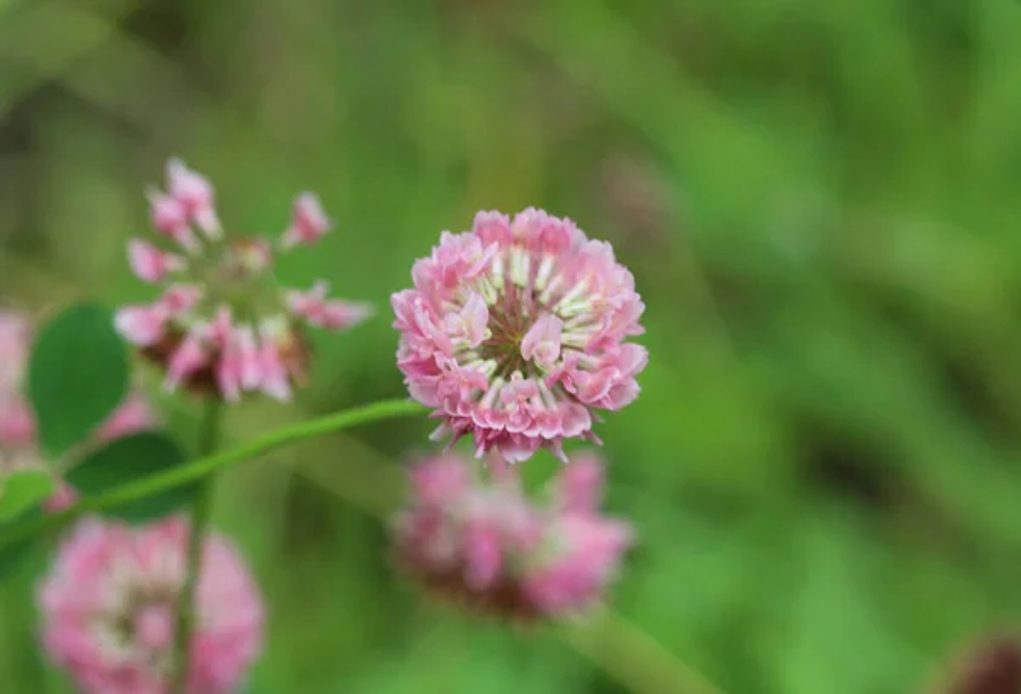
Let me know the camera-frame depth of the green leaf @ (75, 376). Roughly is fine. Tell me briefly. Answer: Close to 7 inches.
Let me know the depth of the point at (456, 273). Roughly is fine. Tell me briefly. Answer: Close to 6 inches.
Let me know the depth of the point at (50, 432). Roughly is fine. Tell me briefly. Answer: Close to 7 inches.
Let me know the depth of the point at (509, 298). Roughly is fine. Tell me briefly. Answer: Close to 6 inches.
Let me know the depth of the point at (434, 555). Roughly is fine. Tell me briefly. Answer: Close to 9 inches.
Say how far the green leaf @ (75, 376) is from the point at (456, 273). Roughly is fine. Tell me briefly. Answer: Best guess: 2 inches.
